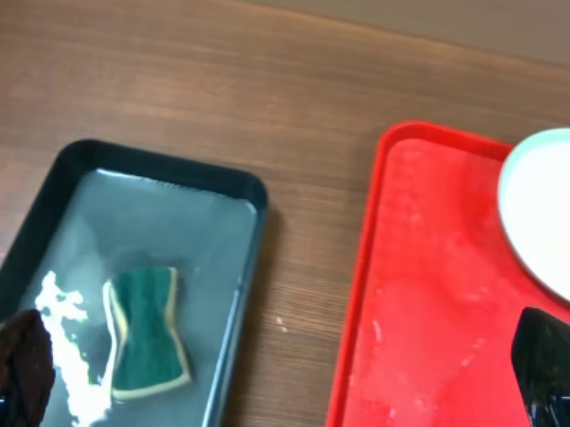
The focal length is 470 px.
Give me the in-plane correction for aiming the gripper at the green-topped sponge at (149, 363).
=> left: 9.4 cm, then down: 19.6 cm
What's the fingertip-to-target distance if the target is the red tray at (443, 285)?
=> 35.2 cm
Do I correct left or right to get aligned with the black tray at (133, 207)?
=> left
